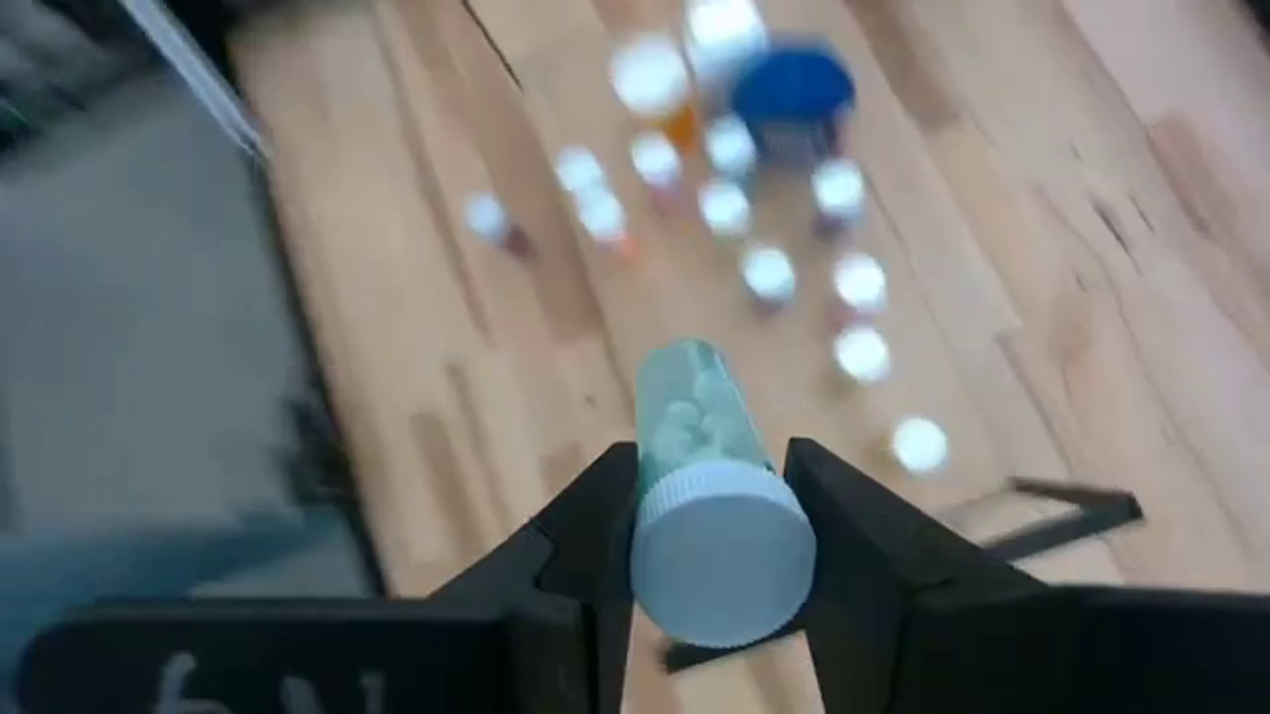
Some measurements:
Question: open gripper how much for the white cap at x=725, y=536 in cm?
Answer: 2.4

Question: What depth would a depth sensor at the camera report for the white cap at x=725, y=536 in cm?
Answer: 8.5

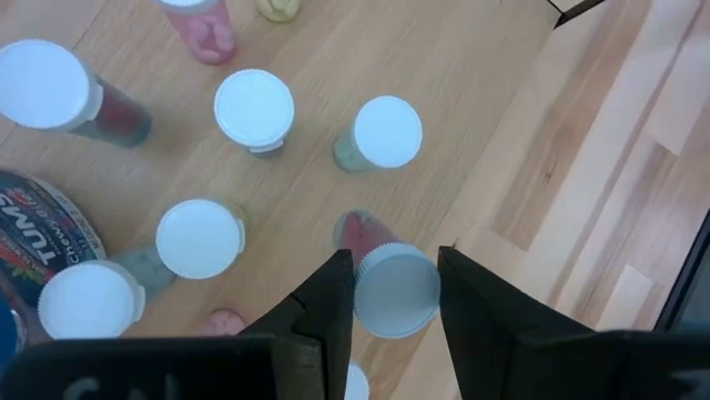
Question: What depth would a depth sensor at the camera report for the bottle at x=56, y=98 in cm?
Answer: 10.7

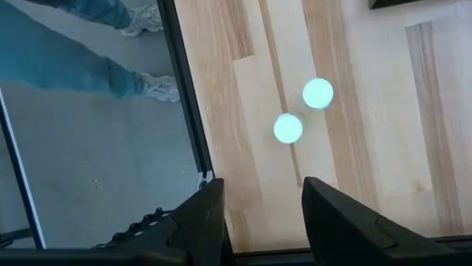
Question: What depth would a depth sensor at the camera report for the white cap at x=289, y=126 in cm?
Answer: 26.9

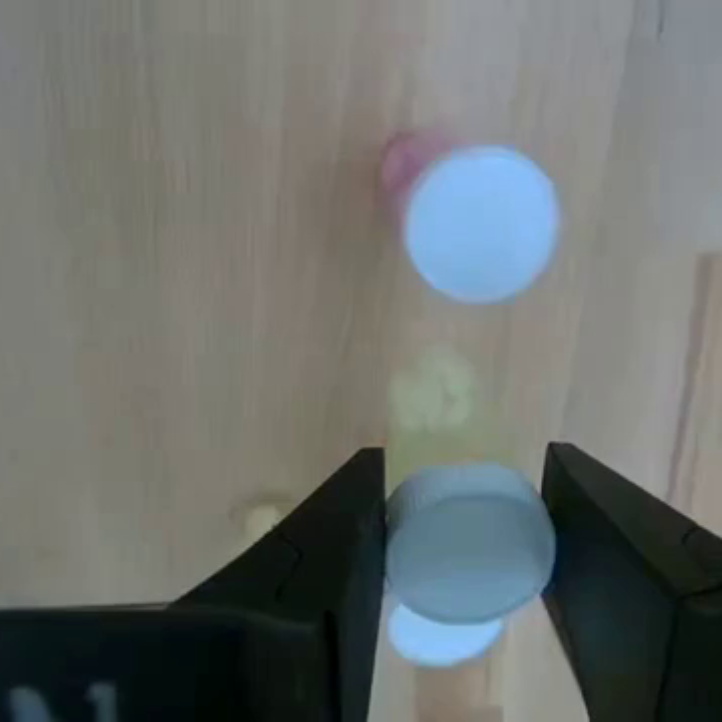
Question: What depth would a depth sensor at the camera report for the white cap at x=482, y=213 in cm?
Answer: 10.8

